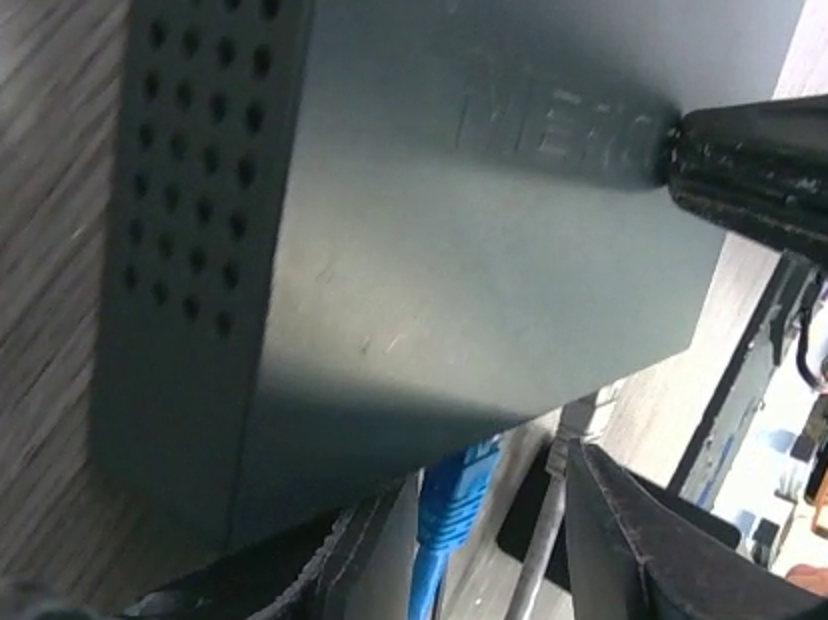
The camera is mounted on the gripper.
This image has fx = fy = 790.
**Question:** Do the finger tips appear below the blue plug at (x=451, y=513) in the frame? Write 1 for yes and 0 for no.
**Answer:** 0

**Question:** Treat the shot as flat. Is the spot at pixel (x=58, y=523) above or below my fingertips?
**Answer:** Below

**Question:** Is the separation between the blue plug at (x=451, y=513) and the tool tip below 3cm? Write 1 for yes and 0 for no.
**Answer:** 1

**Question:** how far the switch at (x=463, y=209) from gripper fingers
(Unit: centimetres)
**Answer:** Approximately 6.5cm

